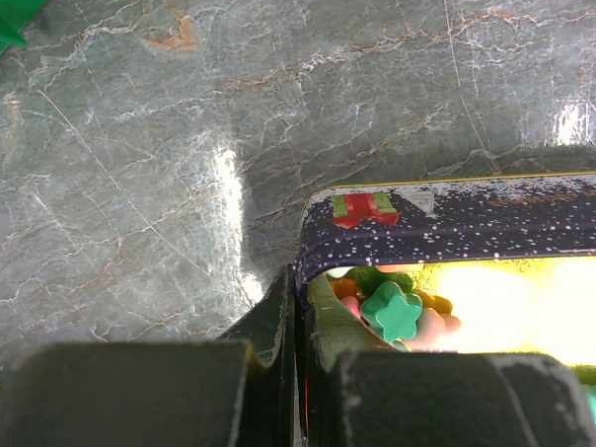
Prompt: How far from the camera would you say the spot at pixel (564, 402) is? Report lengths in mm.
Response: 30 mm

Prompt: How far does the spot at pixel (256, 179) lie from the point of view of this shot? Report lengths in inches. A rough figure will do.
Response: 6 in

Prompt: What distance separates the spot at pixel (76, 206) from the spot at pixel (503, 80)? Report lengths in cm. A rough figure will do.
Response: 19 cm

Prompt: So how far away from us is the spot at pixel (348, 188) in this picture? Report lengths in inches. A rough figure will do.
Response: 6 in

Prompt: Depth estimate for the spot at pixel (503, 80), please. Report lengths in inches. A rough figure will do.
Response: 6 in

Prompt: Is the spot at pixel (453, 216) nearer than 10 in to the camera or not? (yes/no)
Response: Yes

